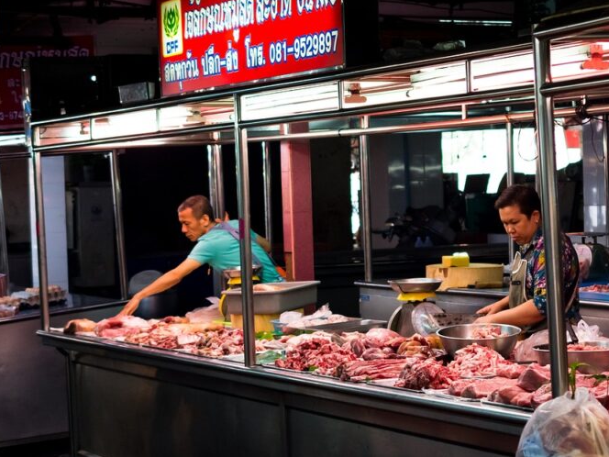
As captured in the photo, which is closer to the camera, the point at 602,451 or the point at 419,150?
the point at 602,451

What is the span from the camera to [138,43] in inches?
604

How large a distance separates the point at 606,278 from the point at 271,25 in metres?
3.43

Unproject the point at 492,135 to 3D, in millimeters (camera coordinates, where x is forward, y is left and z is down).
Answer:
(17509, -2793, -1386)

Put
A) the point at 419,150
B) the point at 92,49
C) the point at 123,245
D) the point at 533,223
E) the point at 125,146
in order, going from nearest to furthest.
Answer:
the point at 533,223 < the point at 125,146 < the point at 123,245 < the point at 92,49 < the point at 419,150

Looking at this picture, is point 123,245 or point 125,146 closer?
point 125,146

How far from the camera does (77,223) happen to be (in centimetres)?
1586

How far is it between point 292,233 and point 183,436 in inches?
154

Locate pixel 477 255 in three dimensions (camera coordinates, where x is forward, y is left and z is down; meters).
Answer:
(13.91, -2.05, 0.32)

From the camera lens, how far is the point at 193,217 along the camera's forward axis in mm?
8608

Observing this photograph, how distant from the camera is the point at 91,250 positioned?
15987mm

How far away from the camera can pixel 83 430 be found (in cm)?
804

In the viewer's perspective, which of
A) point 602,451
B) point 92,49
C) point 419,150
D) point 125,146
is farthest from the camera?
point 419,150

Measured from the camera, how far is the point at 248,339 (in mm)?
6185

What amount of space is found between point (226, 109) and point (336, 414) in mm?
1905

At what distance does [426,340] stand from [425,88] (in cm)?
168

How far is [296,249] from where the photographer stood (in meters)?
10.6

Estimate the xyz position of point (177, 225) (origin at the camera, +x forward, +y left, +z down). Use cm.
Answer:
(1786, 192, -5)

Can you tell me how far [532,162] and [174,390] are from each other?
7.67m

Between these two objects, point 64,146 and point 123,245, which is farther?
point 123,245

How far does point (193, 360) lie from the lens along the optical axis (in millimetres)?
6676

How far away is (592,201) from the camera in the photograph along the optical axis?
9723 mm

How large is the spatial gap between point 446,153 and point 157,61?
9700mm
